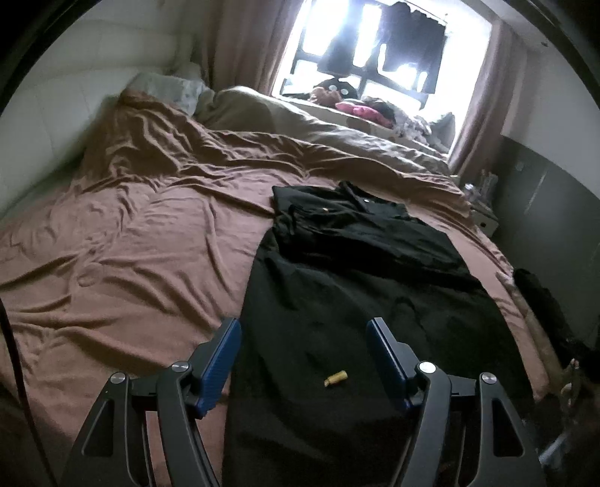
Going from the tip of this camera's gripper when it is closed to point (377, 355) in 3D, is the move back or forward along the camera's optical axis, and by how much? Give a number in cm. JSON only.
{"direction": "back", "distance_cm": 3.9}

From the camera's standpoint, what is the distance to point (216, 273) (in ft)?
1.066

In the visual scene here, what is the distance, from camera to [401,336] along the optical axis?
0.964 ft

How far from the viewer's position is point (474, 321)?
1.132 feet

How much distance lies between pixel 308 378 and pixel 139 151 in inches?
28.84

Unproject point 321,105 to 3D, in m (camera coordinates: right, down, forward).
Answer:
(0.163, -1.243, 1.535)

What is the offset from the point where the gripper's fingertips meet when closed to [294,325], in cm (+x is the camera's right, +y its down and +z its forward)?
(-0.9, 4.7, 14.4)

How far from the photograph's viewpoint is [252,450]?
0.472 feet

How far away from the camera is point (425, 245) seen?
50.9cm

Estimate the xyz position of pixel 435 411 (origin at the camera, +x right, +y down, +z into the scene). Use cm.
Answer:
(4.0, 4.5, 4.8)

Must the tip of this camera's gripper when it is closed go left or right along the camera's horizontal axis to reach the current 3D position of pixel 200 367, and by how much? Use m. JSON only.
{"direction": "left", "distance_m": 0.037}

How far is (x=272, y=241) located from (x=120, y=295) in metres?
0.261

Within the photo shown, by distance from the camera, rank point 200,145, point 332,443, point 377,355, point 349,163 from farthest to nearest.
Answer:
point 349,163
point 200,145
point 332,443
point 377,355

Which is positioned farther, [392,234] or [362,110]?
[362,110]

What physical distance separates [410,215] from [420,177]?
41.8 cm

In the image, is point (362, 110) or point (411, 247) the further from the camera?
point (362, 110)

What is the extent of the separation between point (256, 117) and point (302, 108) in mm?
662

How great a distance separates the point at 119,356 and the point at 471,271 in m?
0.771

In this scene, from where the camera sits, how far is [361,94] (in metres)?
1.758

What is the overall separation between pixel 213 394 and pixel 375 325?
0.077 meters

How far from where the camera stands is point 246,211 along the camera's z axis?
487 millimetres

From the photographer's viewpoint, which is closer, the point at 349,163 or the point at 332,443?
the point at 332,443

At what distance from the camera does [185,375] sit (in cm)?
6.6

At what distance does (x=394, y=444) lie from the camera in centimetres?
16.3

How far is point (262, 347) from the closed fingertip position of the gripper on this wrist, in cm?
12.9

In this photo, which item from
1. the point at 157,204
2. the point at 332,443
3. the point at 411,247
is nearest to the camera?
the point at 332,443

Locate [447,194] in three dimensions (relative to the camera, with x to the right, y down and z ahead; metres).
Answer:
(0.645, -0.289, 0.835)
